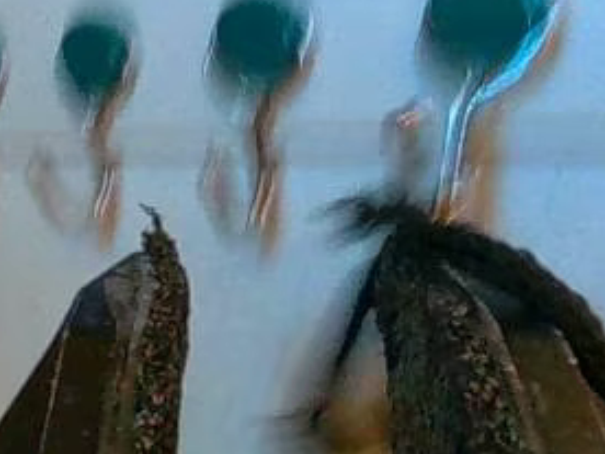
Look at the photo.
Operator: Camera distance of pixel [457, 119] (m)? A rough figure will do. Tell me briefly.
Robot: Somewhere near 0.14 m.
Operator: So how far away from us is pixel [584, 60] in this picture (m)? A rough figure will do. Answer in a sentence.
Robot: The depth is 0.13 m.
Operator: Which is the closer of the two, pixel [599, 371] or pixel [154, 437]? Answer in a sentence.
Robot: It's pixel [154, 437].
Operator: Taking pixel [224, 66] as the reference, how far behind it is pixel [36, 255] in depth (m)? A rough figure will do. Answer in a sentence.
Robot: Pixel [36, 255] is farther by 0.03 m.
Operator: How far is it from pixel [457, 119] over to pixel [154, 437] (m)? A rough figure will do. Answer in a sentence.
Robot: It's about 0.08 m.
